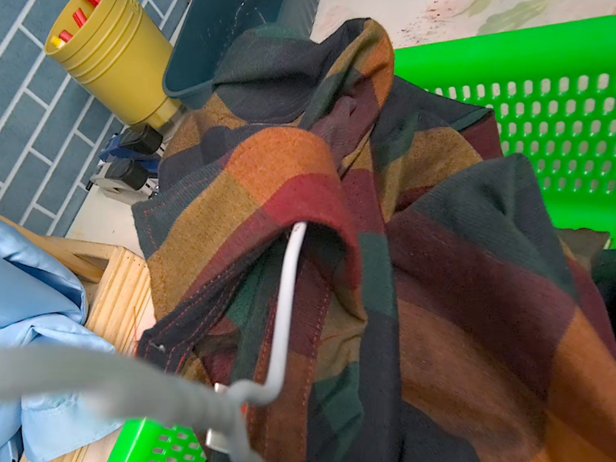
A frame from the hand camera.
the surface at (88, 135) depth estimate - 61.3 cm
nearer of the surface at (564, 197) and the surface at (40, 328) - the surface at (564, 197)
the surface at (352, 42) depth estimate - 18.5 cm
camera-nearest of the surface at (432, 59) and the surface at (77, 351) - the surface at (77, 351)
